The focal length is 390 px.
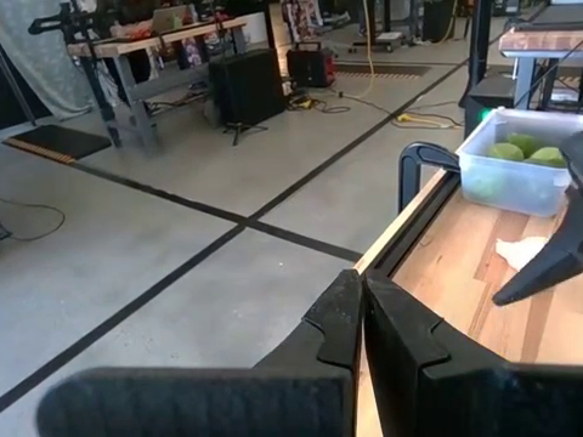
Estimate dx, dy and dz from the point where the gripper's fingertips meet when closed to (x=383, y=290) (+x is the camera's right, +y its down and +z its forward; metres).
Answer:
(0.001, -0.004, -0.020)

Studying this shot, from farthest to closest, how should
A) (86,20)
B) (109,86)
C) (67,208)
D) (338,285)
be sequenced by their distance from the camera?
1. (109,86)
2. (86,20)
3. (67,208)
4. (338,285)

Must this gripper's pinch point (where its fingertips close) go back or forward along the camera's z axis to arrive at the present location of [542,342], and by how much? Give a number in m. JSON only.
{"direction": "forward", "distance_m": 0.188}

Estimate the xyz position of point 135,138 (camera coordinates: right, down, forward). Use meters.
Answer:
(-1.424, -0.732, 3.768)

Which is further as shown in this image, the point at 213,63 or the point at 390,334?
the point at 213,63

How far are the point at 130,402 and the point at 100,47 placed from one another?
144.86 inches

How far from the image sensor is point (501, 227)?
0.431m

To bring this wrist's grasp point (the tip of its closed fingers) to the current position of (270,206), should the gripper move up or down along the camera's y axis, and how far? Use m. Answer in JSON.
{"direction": "up", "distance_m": 0.086}

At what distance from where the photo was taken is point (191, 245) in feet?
6.870

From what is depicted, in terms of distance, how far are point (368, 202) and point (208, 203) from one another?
0.983 metres

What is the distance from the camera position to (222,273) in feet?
6.050

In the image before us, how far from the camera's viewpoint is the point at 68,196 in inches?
113.52

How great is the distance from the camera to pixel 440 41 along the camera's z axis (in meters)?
5.407

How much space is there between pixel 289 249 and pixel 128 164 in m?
1.945

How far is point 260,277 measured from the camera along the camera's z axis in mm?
1769

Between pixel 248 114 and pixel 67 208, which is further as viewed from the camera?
pixel 248 114

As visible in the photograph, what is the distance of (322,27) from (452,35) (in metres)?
1.859

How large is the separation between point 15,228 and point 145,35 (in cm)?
171.7

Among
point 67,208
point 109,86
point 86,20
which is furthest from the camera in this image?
point 109,86

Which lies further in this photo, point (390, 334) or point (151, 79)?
point (151, 79)

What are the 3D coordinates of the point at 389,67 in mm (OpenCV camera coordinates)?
(1179, -1813, 4634)

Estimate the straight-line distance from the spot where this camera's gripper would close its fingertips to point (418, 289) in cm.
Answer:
28.8

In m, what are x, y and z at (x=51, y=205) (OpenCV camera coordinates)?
(-1.600, -0.085, 2.785)

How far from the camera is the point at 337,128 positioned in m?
3.232

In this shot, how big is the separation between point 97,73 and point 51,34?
4.129 feet

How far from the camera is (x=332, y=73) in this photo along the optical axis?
169.50 inches

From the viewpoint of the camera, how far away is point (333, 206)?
2181 millimetres
